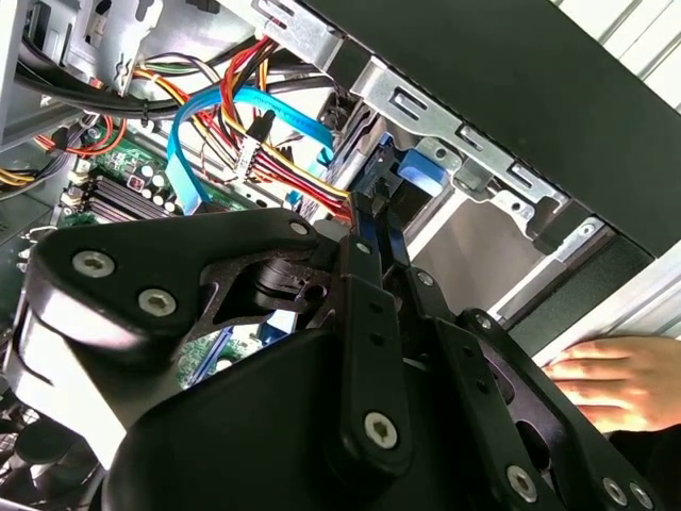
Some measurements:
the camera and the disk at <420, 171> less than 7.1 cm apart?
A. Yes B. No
B.
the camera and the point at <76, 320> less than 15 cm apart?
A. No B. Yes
B.
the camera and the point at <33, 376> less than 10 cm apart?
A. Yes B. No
A.
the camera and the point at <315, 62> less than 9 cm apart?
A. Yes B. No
B.
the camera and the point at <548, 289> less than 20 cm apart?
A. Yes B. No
A.
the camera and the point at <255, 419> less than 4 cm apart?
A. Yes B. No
B.
